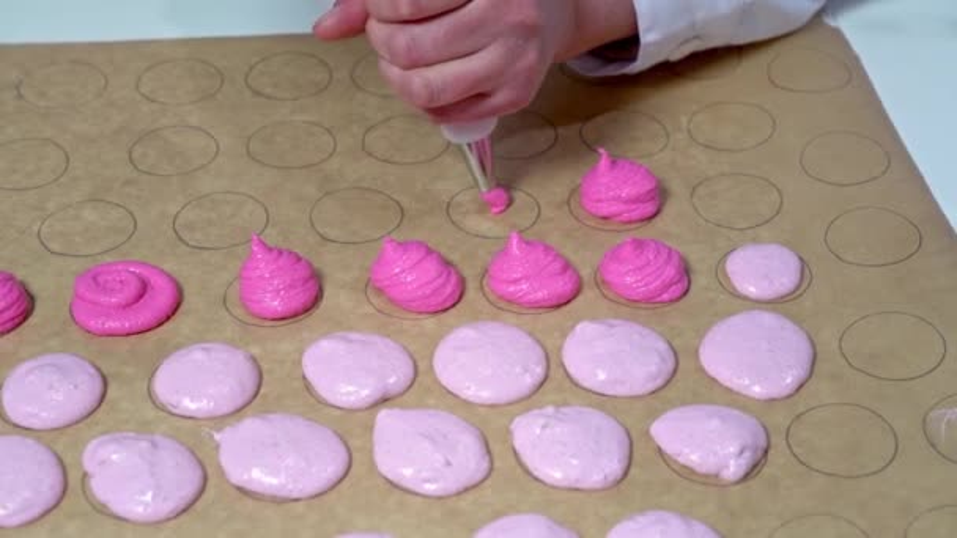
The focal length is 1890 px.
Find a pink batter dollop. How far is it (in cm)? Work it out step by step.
Position in the image: (282, 456)
Edge pixels: (219, 450), (348, 463)
Apparent span = √((348 - 219)² + (463 - 450)²) = 130 px
Real span ≈ 4.3 cm
Distance = focal length × real span / apparent span = 1890 × 4.3 / 130 = 62.5 cm
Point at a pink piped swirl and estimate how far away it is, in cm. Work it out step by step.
Position in the image: (123, 298)
Edge pixels: (70, 304), (178, 293)
Apparent span = √((178 - 70)² + (304 - 293)²) = 109 px
Real span ≈ 3.9 cm
Distance = focal length × real span / apparent span = 1890 × 3.9 / 109 = 67.6 cm
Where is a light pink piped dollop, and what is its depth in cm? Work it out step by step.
Position in the image: (416, 277)
Edge pixels: (376, 258), (460, 298)
Apparent span = √((460 - 376)² + (298 - 258)²) = 93 px
Real span ≈ 3.3 cm
Distance = focal length × real span / apparent span = 1890 × 3.3 / 93 = 67.1 cm
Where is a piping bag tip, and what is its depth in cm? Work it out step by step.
Position in the image: (479, 159)
Edge pixels: (465, 123), (501, 211)
Apparent span = √((501 - 465)² + (211 - 123)²) = 95 px
Real span ≈ 3.6 cm
Distance = focal length × real span / apparent span = 1890 × 3.6 / 95 = 71.6 cm
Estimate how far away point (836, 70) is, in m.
0.78
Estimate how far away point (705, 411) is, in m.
0.63
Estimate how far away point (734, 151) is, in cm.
73.9
